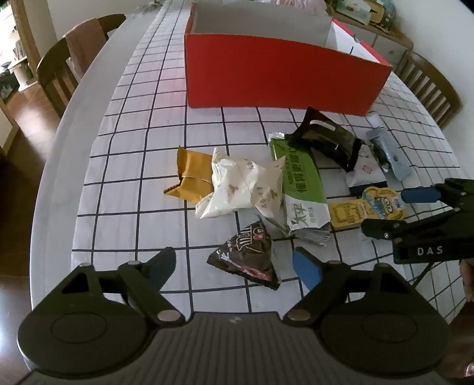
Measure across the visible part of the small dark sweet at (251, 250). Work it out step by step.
True size ≈ 4.0 cm
Edges: (242, 276), (262, 222)
Apparent size = sqrt((262 - 242)^2 + (276 - 222)^2) = 58 px
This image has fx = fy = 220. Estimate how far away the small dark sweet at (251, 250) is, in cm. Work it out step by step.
Distance from the camera = focal length * true size / apparent size = 220 * 4.0 / 58 = 15.2 cm
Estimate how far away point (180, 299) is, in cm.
16.8
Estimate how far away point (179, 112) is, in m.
0.271
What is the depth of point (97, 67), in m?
0.341
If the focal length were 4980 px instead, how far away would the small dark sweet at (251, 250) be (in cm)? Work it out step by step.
Distance from the camera = focal length * true size / apparent size = 4980 * 4.0 / 58 = 343.4 cm
